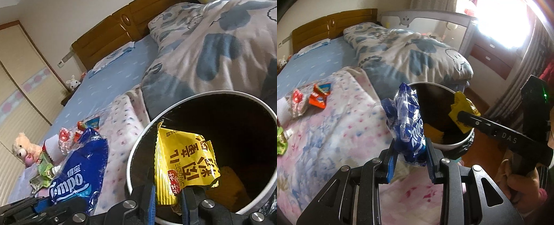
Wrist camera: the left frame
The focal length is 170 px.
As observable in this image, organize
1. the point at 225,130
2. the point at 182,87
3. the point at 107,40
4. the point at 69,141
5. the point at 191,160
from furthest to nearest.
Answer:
the point at 107,40 > the point at 69,141 > the point at 182,87 > the point at 225,130 > the point at 191,160

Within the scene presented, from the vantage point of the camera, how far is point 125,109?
1.377 ft

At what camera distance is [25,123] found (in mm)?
1737

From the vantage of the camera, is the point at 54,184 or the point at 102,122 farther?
the point at 102,122

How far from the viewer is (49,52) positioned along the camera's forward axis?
7.796 ft

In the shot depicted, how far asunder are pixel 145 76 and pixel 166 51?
0.13 m

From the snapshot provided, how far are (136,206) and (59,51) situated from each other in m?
2.85

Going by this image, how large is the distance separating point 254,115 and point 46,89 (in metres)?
2.67

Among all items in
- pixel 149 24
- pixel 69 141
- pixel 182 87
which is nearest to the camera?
pixel 182 87

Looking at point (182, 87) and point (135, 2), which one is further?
point (135, 2)

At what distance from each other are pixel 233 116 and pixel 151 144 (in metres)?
0.14

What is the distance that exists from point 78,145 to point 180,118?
167 millimetres

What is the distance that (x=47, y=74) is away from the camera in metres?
2.42

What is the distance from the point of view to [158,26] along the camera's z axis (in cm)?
160.8

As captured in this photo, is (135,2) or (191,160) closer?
(191,160)

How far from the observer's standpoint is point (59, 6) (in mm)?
1985

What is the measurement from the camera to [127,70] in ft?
3.75

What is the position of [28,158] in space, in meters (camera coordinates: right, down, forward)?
(-0.572, 0.211, 0.684)

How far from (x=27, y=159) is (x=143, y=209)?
859 mm

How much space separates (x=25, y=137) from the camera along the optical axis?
0.72 meters

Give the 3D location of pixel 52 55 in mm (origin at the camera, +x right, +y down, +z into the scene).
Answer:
(-1468, -972, 2409)

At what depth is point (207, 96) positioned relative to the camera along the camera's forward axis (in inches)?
9.51

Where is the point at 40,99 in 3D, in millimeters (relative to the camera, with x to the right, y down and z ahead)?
(-1439, -228, 2122)
